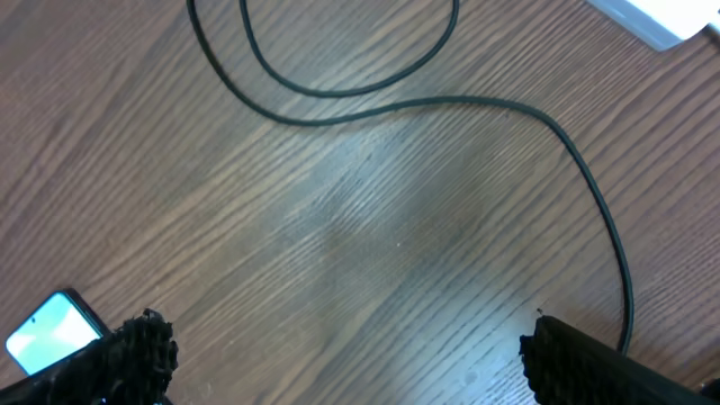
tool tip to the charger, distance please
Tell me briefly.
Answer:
0.298 m in a straight line.
